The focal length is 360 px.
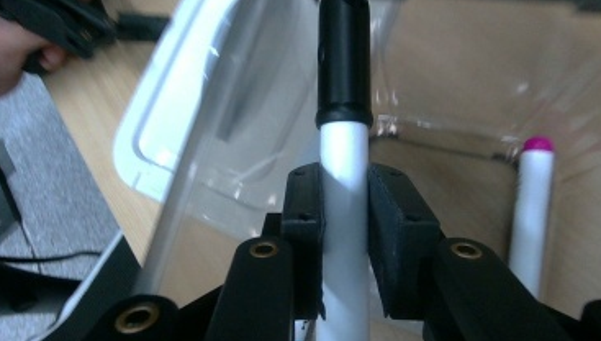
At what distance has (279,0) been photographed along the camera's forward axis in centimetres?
27.2

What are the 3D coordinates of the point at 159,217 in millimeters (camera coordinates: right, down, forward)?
(-106, 35, 270)

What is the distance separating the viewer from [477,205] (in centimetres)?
20.8

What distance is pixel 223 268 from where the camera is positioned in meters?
0.246

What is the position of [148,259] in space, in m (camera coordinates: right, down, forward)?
(-0.113, 0.066, 0.265)

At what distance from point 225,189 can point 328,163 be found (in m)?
0.163

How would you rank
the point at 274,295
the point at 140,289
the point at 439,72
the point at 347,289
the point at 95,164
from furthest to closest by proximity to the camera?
the point at 95,164
the point at 140,289
the point at 439,72
the point at 347,289
the point at 274,295

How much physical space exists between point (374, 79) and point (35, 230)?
1.279 m

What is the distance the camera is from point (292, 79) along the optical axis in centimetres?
25.5

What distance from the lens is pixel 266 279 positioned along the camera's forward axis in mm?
64

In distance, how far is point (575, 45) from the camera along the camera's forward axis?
213 millimetres

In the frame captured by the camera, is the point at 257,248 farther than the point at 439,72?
No

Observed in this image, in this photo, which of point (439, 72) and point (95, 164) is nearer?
point (439, 72)

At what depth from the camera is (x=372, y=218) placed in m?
0.094

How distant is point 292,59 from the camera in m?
0.258

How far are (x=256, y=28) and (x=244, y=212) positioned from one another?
0.121 m

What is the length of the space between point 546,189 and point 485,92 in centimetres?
7.1

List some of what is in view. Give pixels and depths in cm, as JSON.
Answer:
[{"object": "pink-capped marker", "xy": [529, 204], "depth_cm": 18.5}, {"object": "black-capped marker", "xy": [343, 154], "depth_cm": 9.9}]
